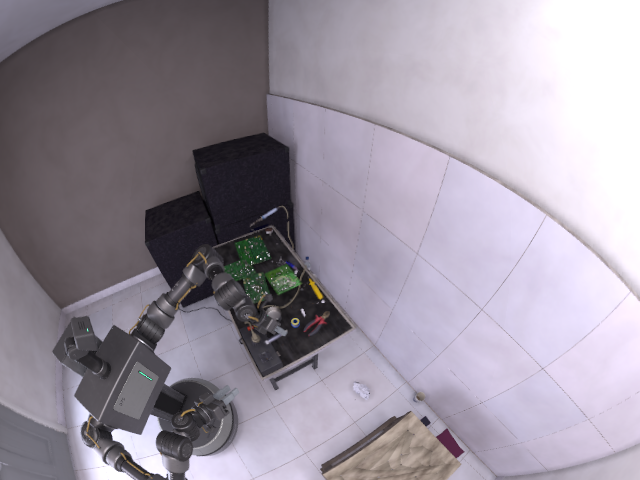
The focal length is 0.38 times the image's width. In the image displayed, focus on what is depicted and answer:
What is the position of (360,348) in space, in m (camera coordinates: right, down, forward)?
(0.319, 0.855, 1.772)

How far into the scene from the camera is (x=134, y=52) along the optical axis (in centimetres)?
102.0

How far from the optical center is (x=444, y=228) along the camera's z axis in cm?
91.7

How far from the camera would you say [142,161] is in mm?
1569

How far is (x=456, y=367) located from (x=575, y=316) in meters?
0.747

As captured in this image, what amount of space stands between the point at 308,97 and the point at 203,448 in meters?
2.310

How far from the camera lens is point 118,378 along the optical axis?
516 mm

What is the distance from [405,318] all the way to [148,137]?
7.512ft

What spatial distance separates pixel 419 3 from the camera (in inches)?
22.05

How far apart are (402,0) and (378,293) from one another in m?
1.595

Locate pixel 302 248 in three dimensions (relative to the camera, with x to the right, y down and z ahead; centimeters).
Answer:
(-17.1, 8.3, 237.2)

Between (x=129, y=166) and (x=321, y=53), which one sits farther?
(x=129, y=166)

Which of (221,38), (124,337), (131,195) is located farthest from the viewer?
(131,195)

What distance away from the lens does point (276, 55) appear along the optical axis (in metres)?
1.538

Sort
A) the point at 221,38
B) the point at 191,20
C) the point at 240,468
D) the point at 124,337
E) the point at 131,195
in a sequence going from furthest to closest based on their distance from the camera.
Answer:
the point at 131,195 > the point at 221,38 > the point at 191,20 > the point at 240,468 > the point at 124,337

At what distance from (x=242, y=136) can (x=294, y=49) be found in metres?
0.929

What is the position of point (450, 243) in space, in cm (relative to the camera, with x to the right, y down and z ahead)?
(54.2, 1.5, 91.3)

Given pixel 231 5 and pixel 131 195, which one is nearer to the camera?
pixel 231 5

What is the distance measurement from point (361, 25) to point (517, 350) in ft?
5.310

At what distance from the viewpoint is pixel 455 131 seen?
0.739m

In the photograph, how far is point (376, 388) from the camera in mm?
1516

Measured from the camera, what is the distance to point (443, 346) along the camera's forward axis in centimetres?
111.6
